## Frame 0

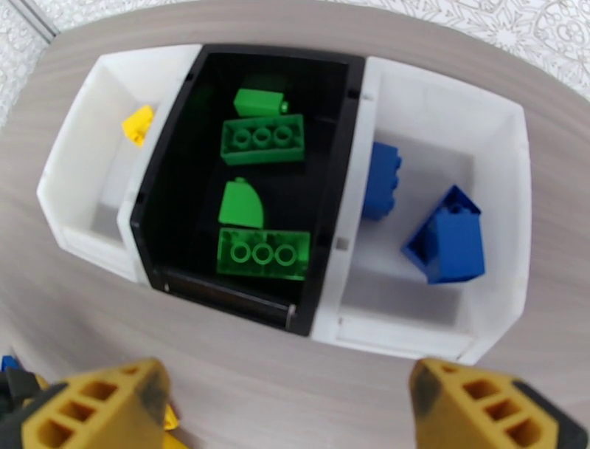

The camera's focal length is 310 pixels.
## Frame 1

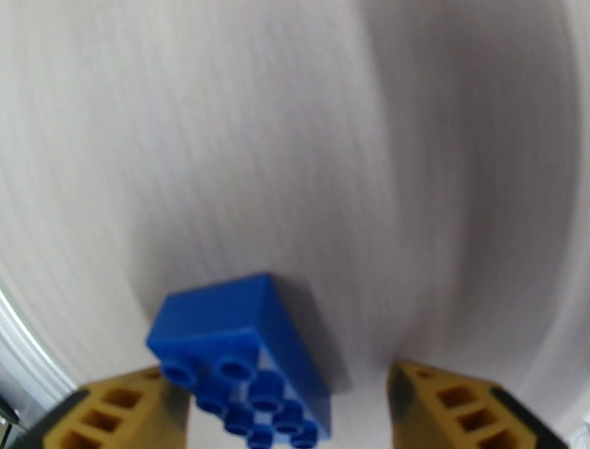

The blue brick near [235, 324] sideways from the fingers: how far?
1.4 cm to the left

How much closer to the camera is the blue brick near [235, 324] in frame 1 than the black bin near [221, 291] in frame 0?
12.8 cm

